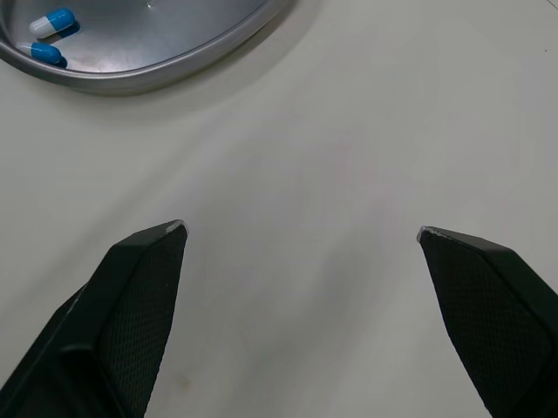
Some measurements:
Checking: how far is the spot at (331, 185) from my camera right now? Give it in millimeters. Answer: Depth: 159 millimeters.
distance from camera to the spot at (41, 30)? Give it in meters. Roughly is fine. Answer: 0.16 meters.
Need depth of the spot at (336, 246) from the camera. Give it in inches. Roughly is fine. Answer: Roughly 6 inches from the viewpoint.
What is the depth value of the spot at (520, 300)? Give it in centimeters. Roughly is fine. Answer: The spot at (520, 300) sits about 6 centimeters away.
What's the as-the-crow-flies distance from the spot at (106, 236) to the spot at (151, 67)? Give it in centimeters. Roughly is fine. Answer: Approximately 7 centimeters.
